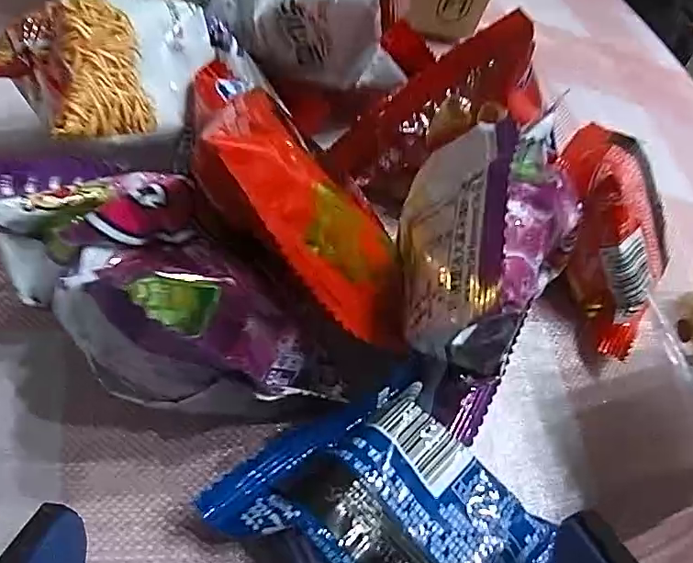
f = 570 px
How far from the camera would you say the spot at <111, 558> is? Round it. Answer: I'd estimate 11 cm.
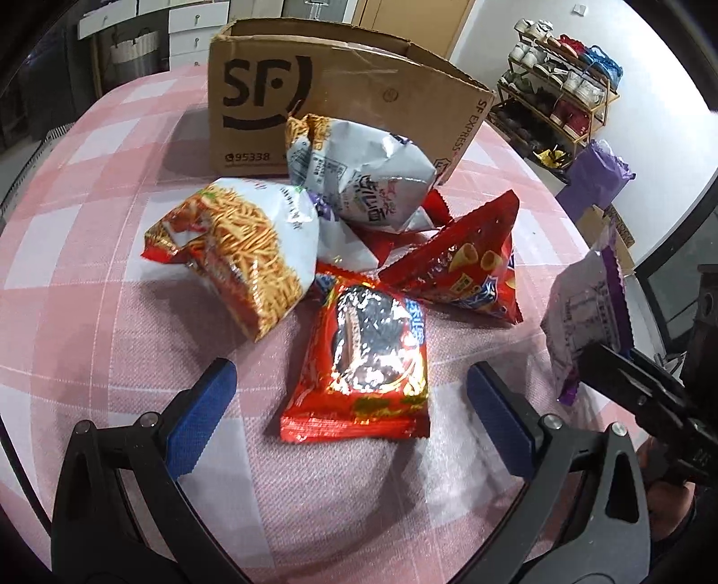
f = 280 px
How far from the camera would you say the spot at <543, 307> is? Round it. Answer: I'd estimate 21 cm.
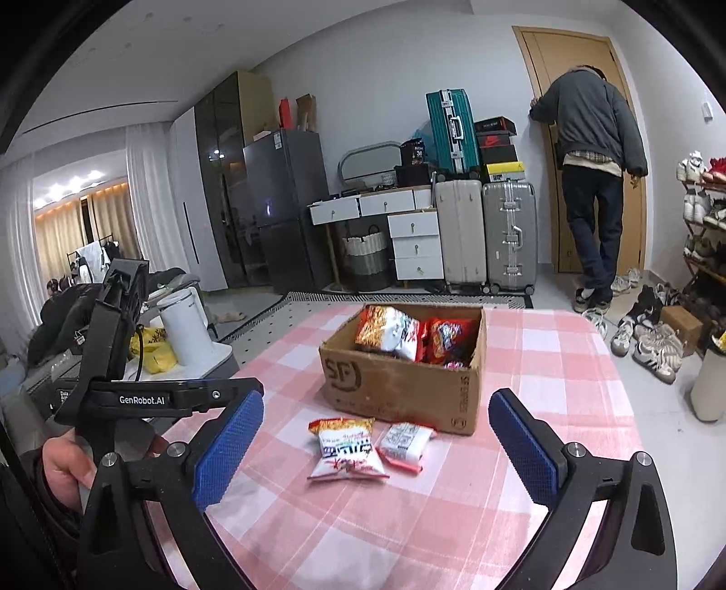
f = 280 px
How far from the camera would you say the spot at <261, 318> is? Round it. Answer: I'd estimate 208 cm.
